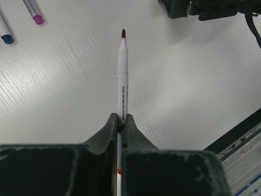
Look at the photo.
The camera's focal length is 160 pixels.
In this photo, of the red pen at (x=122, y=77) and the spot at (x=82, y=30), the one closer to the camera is the red pen at (x=122, y=77).
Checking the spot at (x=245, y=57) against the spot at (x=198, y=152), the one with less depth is the spot at (x=198, y=152).
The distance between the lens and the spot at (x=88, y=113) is 0.21 metres.
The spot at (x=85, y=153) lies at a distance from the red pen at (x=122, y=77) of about 0.10 metres.
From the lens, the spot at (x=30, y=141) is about 0.20 metres away.
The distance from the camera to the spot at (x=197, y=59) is 0.25 metres.
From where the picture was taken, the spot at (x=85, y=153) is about 0.04 metres away.
